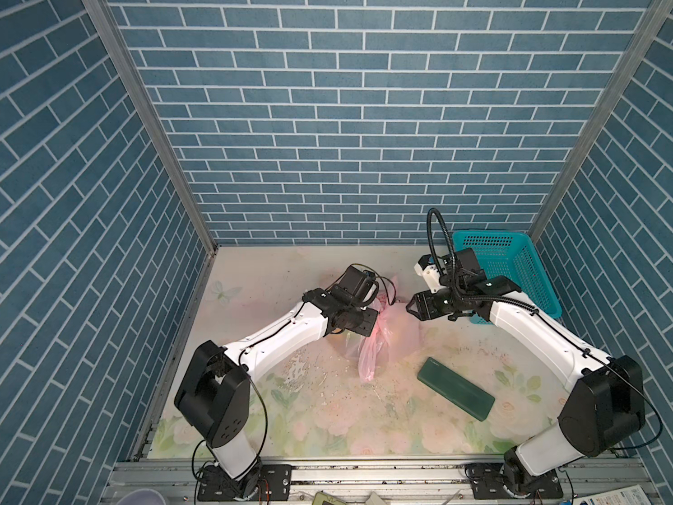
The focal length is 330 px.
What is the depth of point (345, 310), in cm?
63.7
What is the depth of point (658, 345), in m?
0.728
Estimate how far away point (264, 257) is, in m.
1.222
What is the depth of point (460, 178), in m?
1.062
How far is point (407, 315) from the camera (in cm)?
104.5
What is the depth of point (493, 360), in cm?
95.3
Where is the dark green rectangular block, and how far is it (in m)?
(467, 395), 0.873 m
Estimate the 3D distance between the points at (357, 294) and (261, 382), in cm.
42.6
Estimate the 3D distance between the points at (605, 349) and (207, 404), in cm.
97.3
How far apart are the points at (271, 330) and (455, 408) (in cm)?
57.6
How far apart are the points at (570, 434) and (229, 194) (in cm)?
108.9
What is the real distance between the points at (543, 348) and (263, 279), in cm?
88.6
